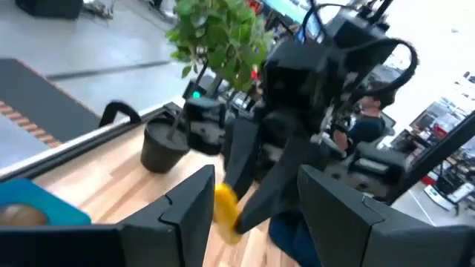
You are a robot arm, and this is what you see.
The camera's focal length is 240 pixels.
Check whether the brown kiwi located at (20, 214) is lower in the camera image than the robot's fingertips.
yes
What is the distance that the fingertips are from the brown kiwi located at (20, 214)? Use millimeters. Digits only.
382
